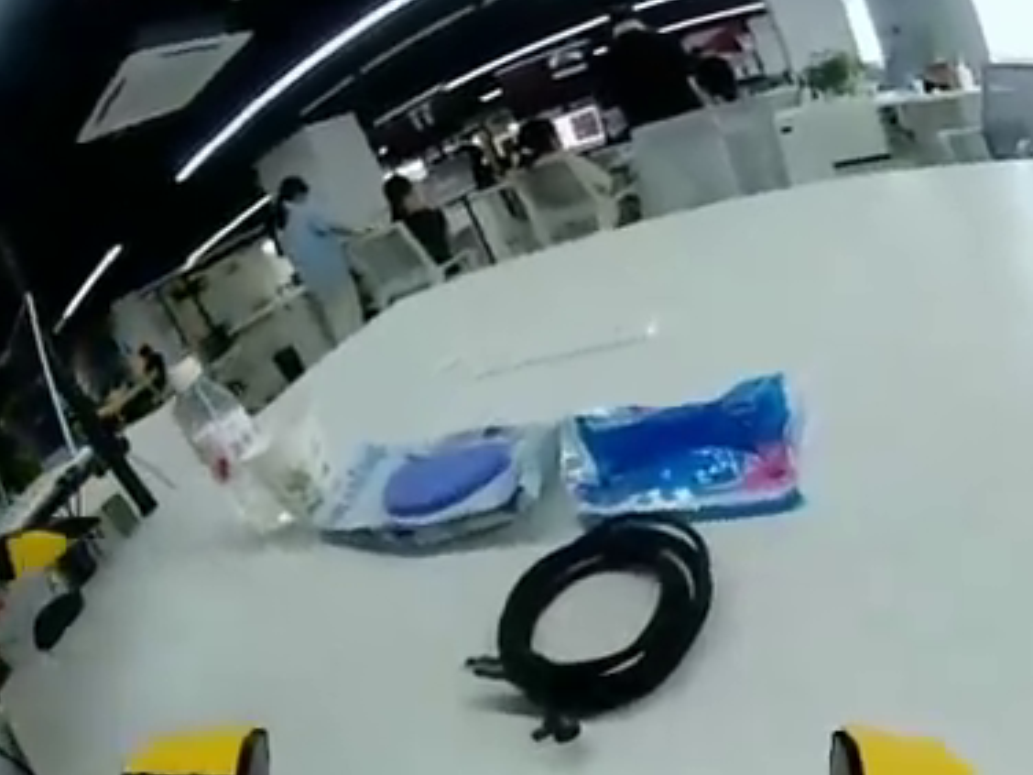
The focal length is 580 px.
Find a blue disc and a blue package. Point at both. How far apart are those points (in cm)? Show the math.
Blue disc: pixel (429, 482), depth ≈ 41.5 cm
Blue package: pixel (721, 454), depth ≈ 30.7 cm
Gap across the image ≈ 17.9 cm
Depth gap = 41.5 − 30.7 = 10.8 cm
Distance = √(gap across the image² + depth gap²) = √(17.9² + 10.8²) = 20.9 cm
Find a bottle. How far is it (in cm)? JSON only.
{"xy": [215, 424], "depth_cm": 44.2}
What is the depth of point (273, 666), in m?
0.327
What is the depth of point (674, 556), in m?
0.265
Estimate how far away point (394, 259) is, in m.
3.080
